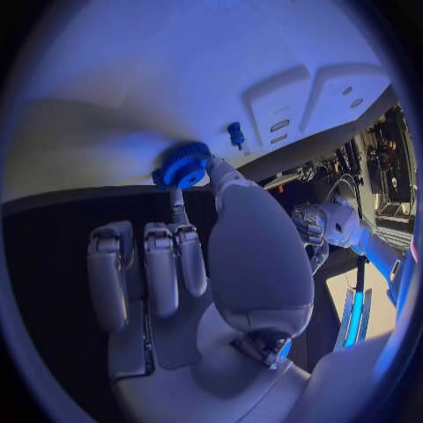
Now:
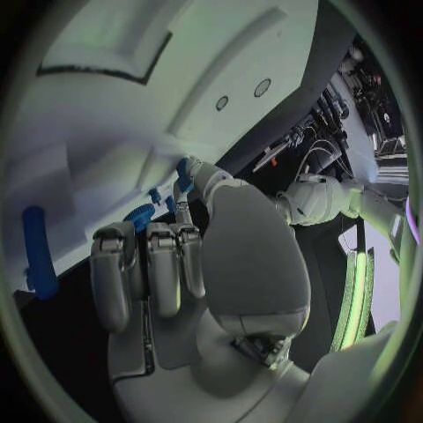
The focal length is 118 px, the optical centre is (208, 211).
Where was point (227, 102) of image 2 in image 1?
[346, 93]
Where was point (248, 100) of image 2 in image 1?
[346, 104]
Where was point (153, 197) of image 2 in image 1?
[237, 133]
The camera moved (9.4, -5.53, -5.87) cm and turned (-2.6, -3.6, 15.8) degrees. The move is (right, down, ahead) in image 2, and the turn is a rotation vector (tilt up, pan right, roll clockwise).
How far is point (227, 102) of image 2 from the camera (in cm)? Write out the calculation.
Same point in image 1: (346, 93)
Lens distortion: too large to triangulate
Estimated depth: about 8.8 cm
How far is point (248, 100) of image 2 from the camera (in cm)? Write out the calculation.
Same point in image 1: (346, 104)
Lens distortion: too large to triangulate
Estimated depth: about 10.2 cm
